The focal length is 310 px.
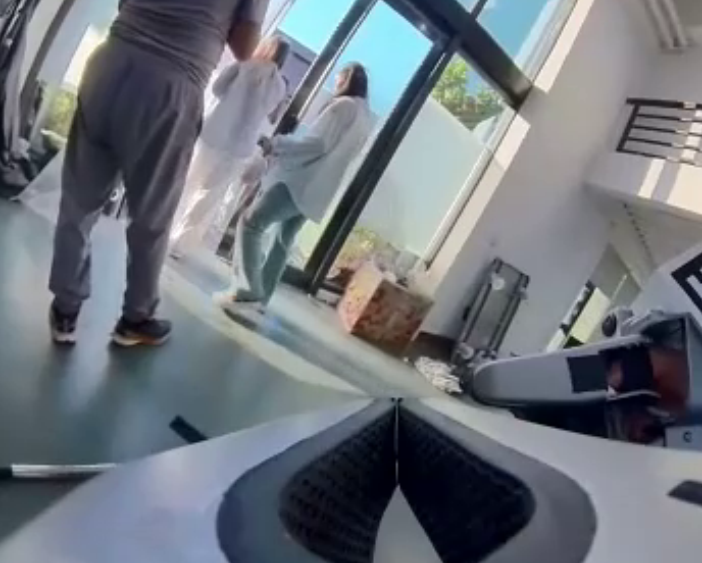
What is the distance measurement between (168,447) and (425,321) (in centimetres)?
223.0

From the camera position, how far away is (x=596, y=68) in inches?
81.91

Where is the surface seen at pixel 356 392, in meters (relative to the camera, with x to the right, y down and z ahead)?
(0.020, 0.593, 1.618)

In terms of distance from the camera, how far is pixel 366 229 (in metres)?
2.51

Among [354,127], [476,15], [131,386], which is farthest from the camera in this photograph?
[476,15]

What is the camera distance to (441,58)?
6.482ft

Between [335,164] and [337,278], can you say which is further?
[337,278]

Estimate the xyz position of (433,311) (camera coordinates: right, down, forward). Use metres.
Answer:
(0.729, 0.271, 2.680)

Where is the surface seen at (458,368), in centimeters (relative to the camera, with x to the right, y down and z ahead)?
(89.9, 75.8, 251.4)

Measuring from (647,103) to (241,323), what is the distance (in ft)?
14.67

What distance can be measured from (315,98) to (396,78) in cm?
65.9

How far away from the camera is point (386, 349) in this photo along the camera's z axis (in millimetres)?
2309

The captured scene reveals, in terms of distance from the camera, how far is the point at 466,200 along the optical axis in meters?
2.57

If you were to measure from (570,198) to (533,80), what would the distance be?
1.27 meters

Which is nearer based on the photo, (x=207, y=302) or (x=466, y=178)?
(x=207, y=302)

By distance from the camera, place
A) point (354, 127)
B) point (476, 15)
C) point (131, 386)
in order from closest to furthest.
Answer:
point (131, 386) < point (354, 127) < point (476, 15)

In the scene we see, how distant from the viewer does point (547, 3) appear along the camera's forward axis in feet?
6.60

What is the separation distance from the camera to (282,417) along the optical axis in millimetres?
1221

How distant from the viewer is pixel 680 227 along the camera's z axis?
2398mm

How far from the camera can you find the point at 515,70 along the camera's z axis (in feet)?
7.04

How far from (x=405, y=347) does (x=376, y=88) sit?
2.06m

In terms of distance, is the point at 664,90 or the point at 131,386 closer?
the point at 131,386

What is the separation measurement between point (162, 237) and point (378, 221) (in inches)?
69.97
